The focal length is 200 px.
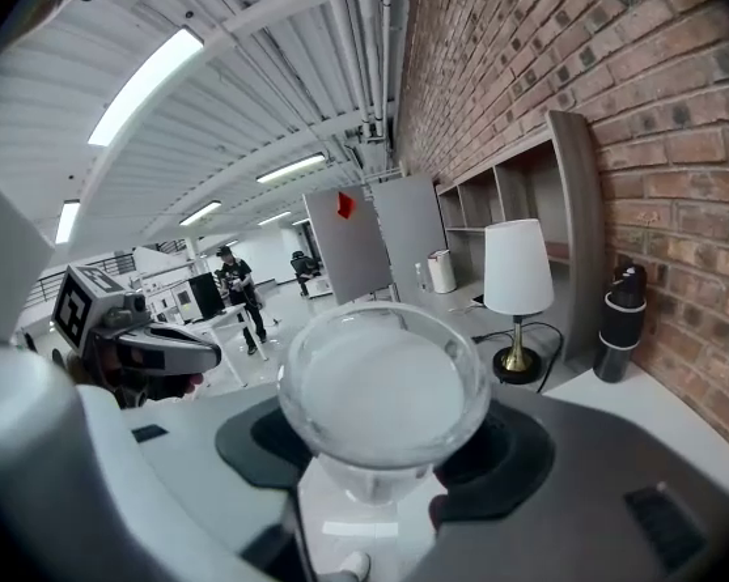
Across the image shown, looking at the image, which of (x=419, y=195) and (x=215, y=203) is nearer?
(x=419, y=195)

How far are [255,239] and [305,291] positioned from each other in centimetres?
183.2

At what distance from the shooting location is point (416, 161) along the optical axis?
1.90 metres

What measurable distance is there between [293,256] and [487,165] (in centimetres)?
476.1

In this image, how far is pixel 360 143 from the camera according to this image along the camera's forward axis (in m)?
2.91

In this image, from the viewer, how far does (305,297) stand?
5.00m

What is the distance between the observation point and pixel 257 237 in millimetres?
4618

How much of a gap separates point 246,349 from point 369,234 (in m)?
2.85

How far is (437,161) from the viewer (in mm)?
1303

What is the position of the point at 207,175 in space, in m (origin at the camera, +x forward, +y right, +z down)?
(2.579, -2.666, -1.880)

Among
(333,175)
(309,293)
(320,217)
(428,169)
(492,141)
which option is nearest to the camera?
(492,141)

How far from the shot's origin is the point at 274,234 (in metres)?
4.62

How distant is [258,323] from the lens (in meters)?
2.94

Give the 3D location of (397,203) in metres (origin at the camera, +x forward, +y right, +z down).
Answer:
(1.462, 0.252, -0.689)

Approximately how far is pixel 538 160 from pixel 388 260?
130.6cm

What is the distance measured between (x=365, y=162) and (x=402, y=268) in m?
3.19

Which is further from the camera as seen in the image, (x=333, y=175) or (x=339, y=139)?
(x=333, y=175)

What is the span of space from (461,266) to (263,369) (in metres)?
2.47

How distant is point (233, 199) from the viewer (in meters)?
3.62

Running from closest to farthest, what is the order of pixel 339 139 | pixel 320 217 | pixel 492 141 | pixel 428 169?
pixel 492 141
pixel 320 217
pixel 428 169
pixel 339 139

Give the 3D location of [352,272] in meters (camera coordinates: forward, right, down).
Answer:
(1.523, -0.091, -0.140)

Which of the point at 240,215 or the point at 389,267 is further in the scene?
the point at 240,215

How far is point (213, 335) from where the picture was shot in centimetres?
176.9
